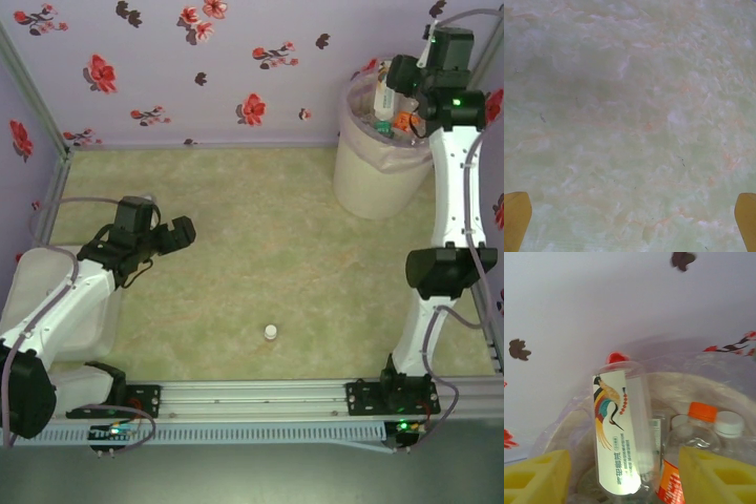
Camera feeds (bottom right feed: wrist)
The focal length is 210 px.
side-to-side offset of the orange-capped bottle at pixel (x=695, y=430) from fingertips

From here, 84mm right.

side-to-side offset of the red-capped bottle at pixel (x=616, y=430) from fingertips

From here, 6mm left.

would 240mm of forward travel leave the gripper short of the orange-capped bottle at pixel (x=695, y=430)

no

what depth is the red-capped bottle at pixel (x=616, y=430) at

199mm or so.

